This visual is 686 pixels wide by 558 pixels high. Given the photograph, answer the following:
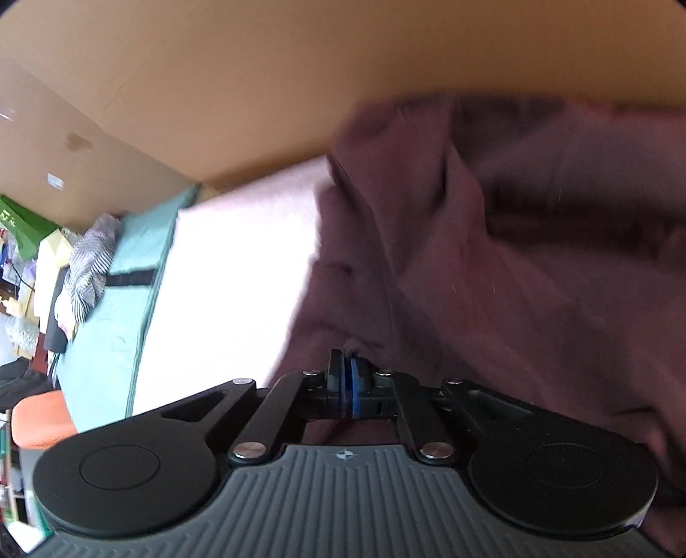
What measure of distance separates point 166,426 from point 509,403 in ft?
0.29

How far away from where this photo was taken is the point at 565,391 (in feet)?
0.40

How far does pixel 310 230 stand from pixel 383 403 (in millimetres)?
183

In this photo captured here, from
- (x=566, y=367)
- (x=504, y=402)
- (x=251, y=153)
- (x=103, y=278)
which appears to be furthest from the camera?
(x=103, y=278)

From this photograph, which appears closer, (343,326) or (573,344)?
(573,344)

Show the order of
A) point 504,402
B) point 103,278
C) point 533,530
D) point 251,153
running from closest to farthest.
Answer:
1. point 533,530
2. point 504,402
3. point 251,153
4. point 103,278

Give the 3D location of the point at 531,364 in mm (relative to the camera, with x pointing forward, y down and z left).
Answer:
(132, 35, -90)

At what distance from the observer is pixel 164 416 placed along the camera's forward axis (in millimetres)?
67

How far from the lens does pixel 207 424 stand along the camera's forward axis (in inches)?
2.56

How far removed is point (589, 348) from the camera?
12.1 cm

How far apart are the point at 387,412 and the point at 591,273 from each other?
5.11 inches

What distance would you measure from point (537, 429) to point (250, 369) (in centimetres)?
22.2

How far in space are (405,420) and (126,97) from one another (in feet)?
0.99

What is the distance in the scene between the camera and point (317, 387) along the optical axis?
0.336ft

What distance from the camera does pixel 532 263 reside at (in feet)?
0.47

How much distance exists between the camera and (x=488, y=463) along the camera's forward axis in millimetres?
51

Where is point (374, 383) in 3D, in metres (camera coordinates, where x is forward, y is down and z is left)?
(0.104, 0.031, -0.010)

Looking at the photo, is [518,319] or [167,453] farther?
[518,319]

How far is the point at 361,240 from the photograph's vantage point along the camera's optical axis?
7.03 inches

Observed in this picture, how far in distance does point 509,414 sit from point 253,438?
0.07 m

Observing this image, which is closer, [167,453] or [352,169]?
[167,453]

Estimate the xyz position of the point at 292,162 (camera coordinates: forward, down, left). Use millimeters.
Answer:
(278, -121, 48)

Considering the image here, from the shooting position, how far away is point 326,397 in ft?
0.32
